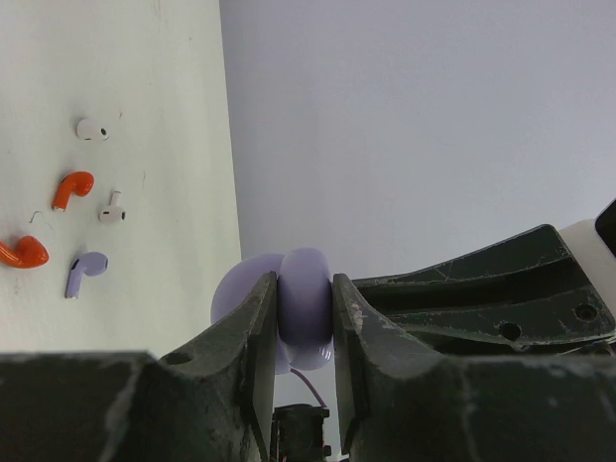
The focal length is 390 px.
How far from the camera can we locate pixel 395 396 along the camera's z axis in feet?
0.17

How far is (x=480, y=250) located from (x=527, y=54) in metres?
0.66

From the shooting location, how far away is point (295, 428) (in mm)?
526

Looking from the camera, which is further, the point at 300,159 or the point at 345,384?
the point at 300,159

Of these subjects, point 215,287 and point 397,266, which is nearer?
point 215,287

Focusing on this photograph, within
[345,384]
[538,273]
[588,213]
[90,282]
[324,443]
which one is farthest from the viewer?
[588,213]

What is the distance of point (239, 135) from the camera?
727mm

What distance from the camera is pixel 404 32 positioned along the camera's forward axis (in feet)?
2.21

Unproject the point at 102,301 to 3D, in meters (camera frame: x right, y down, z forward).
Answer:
(-0.140, 0.048, 0.264)

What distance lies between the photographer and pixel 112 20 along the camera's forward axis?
0.29 metres

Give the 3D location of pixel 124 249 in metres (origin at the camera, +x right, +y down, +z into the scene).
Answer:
(-0.140, 0.014, 0.295)

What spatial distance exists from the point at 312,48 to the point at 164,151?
1.381 feet

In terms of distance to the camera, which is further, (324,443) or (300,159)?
(300,159)

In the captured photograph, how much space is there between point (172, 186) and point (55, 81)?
18.1cm

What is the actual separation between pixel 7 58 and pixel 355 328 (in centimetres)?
21.4

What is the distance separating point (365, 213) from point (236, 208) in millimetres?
251

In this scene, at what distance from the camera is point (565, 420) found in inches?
1.23

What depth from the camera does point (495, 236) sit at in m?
0.77

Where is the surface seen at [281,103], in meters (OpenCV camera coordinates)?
(-0.049, -0.235, 0.712)

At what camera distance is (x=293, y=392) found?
33.91 inches

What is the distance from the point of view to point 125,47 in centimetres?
30.5

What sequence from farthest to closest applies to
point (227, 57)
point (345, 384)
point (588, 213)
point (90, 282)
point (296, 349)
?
point (588, 213)
point (227, 57)
point (90, 282)
point (296, 349)
point (345, 384)

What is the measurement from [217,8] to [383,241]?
0.51m
